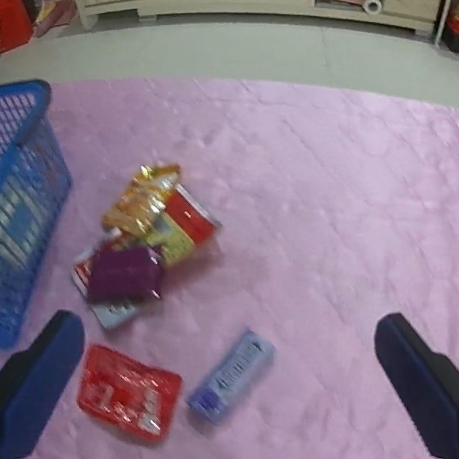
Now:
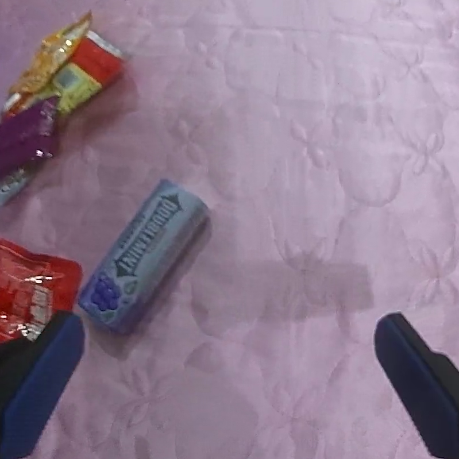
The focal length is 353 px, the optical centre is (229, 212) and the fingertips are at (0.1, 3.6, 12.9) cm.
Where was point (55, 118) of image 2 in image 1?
[160, 266]
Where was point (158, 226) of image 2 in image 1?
[246, 361]
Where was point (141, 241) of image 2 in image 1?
[234, 368]
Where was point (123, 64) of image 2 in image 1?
[210, 225]
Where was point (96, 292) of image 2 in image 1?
[202, 398]
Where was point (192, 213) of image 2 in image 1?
[267, 354]
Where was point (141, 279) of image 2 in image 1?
[235, 393]
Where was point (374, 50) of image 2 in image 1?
[390, 231]
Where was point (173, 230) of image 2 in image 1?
[255, 364]
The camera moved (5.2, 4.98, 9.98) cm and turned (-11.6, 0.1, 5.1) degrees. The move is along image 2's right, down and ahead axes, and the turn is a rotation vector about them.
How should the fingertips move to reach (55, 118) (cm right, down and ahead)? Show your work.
Same point in image 1: (160, 266)
Lens distortion: too large to triangulate
Depth by eye ≈ 20.6 cm
Right of the camera ≈ -11.4 cm
Down from the camera ≈ -6.2 cm
Offset = (right, down, depth) − fingertips = (-11.4, -6.2, 20.6) − (0.1, 3.6, 12.9) = (-11.5, -9.8, 7.7) cm
Between the fingers? no
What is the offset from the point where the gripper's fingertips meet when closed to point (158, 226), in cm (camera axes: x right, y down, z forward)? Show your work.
Same point in image 1: (246, 361)
Lens distortion: large, but it mostly cancels out here
With the camera's turn undone = (246, 361) rotated by (11.6, -0.1, -5.1) degrees = (254, 281)
Shift in x = 254 − 158 = 96 px
Pixels from centre = 254 − 229 = 25 px
Depth = (focal length × move right − pixels from centre × move ahead) / shift = (353 × 5.2 − 25 × 9.98) / 96 = (1835.6 − 249.5) / 96 = 1586.1 / 96 = 16.5 cm
Right of the camera = (x − centre x) × depth / focal length = (158 − 229) × 16.5 / 353 = -3.3 cm
Down from the camera = (y − centre y) × depth / focal length = (226 − 212) × 16.5 / 353 = 0.7 cm
Offset = (right, down, depth) − fingertips = (-3.3, 0.7, 16.5) − (0.1, 3.6, 12.9) = (-3.4, -2.9, 3.6) cm
Between the fingers? no
